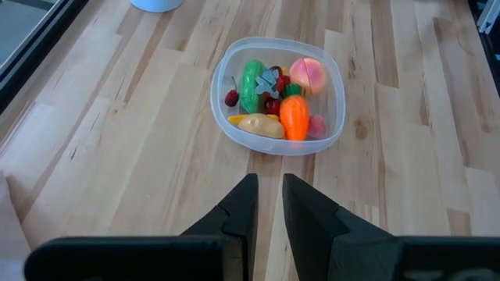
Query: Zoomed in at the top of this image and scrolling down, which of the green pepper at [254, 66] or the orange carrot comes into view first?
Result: the green pepper
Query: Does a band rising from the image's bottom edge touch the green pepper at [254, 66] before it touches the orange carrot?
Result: no
